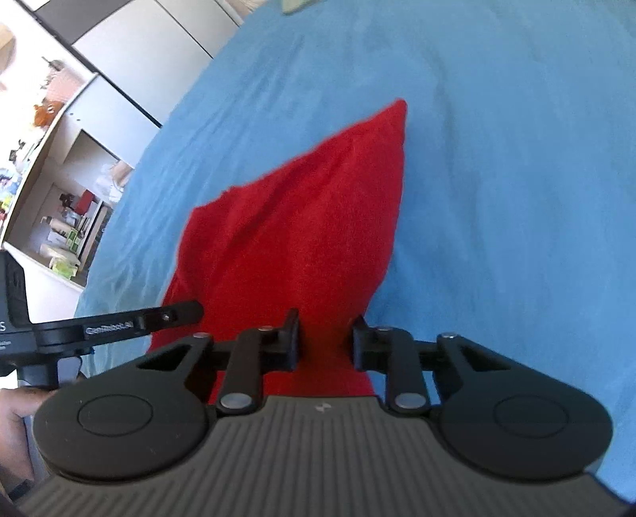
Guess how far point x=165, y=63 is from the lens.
774 millimeters
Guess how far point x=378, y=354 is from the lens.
92 millimeters
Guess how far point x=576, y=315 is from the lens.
131 millimeters
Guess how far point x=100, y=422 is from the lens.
42 millimeters
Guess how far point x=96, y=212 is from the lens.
848 millimeters
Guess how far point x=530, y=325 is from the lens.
146 millimeters
